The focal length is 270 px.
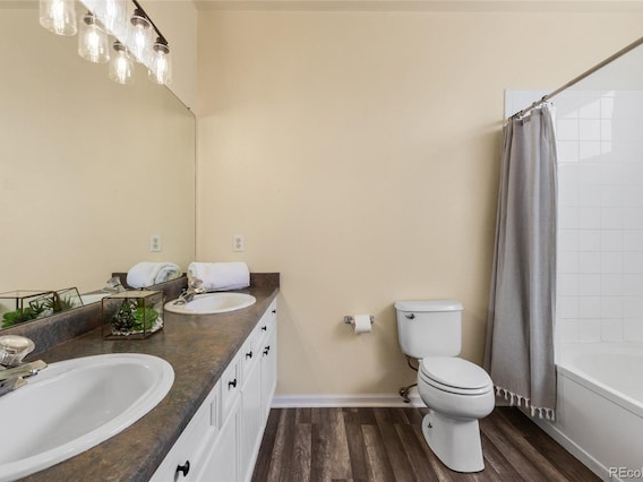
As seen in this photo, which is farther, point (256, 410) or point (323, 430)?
point (323, 430)

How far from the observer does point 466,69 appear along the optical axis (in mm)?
1834

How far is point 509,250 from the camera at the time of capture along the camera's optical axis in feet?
5.44

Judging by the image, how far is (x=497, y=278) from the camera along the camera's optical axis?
1.74 meters

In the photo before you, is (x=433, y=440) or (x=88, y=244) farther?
(x=433, y=440)

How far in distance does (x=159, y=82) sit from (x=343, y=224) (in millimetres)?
1251

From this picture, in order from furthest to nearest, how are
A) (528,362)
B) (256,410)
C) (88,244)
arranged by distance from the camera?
(528,362) > (256,410) > (88,244)

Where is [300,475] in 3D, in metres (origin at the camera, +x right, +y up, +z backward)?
(-0.10, -1.12, -1.29)

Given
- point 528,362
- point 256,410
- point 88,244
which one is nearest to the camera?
point 88,244

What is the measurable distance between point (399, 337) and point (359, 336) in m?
0.26

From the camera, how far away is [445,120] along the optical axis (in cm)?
184

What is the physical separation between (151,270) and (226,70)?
1409mm

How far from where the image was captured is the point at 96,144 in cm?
102

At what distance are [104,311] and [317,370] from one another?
1331mm

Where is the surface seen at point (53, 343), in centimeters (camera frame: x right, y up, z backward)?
(-83, -32, -83)

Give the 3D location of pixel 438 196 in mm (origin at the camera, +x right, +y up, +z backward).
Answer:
(798, 307, -1845)

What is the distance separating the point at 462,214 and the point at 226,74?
1869mm

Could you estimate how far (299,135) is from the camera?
1.83m

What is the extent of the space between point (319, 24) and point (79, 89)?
60.1 inches

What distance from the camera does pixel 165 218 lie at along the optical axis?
1.53 m

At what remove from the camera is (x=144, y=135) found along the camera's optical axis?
1.36 metres

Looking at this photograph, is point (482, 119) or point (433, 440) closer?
point (433, 440)

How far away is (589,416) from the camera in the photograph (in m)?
1.37
